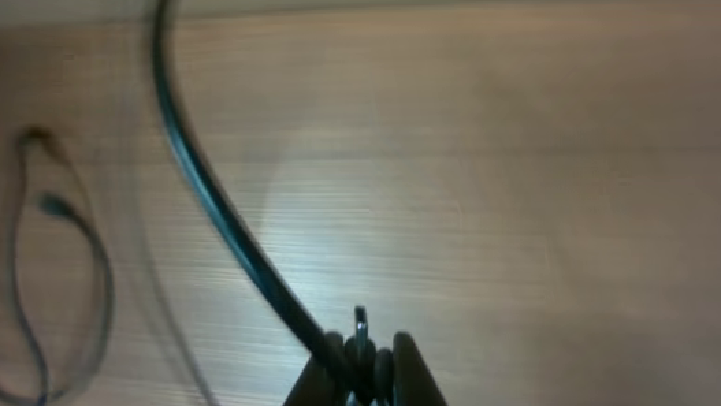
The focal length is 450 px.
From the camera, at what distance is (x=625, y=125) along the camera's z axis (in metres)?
0.240

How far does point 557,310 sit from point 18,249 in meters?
0.377

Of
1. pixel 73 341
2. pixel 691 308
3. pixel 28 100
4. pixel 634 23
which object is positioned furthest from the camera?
pixel 28 100

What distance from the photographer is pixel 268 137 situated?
302 mm

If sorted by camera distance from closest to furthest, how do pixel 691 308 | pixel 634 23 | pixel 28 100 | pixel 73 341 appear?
1. pixel 691 308
2. pixel 634 23
3. pixel 73 341
4. pixel 28 100

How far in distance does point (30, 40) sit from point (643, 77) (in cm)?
48.3

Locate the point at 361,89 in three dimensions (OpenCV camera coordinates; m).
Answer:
(0.001, -0.075, 0.292)

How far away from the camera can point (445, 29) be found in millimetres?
286

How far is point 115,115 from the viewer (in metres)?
0.345

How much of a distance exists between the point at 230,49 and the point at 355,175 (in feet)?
0.475

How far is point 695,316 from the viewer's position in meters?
0.209

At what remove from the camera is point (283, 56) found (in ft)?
1.036

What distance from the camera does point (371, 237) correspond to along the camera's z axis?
0.264 meters

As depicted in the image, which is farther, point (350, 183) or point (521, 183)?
point (350, 183)

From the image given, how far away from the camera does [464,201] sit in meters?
0.254

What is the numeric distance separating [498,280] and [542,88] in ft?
0.382

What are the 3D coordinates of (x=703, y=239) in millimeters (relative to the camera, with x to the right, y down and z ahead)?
(172, 18, 216)

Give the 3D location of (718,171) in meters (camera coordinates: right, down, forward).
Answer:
(0.185, -0.016, 0.222)

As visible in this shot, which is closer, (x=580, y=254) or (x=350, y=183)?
(x=580, y=254)

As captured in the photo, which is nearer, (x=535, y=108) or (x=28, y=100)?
(x=535, y=108)

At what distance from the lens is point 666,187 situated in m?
0.227

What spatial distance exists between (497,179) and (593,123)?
0.202 ft

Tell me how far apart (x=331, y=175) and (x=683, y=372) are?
0.211m
